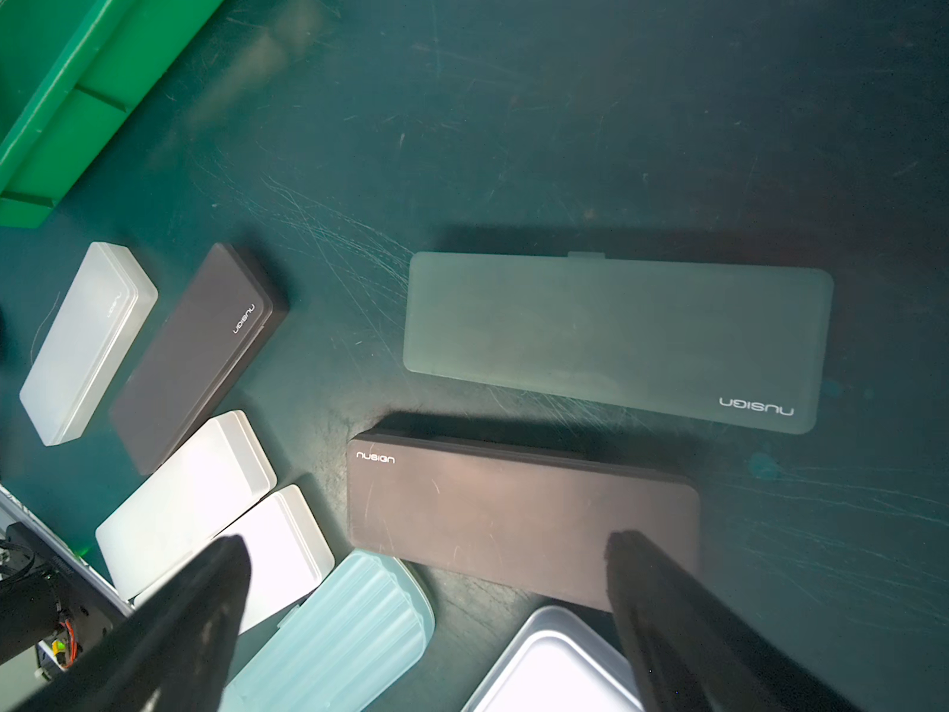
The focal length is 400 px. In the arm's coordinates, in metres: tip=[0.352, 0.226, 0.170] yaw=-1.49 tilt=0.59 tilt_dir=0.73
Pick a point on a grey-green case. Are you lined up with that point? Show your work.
Grey-green case: pixel (666, 337)
Going straight down, the gripper lands at: (519, 431)
Error right in the image: about 0.073 m
Error up in the image: about 0.053 m
Image right, in the arm's axes = (cos(yaw), sin(yaw)) = (cos(-1.49), sin(-1.49)) = (0.081, -0.997)
Image up, in the arm's axes = (-sin(yaw), cos(yaw)) = (0.997, 0.081)
Move = error right * image right + error up * image up = 0.073 * (0.081, -0.997) + 0.053 * (0.997, 0.081) = (0.059, -0.068) m
Target = tip + move = (0.352, 0.226) + (0.059, -0.068) = (0.411, 0.158) m
Length of the move = sqrt(0.059^2 + (-0.068)^2) = 0.090 m
Lined up (within 0.02 m)? 0.090 >= 0.02, so no
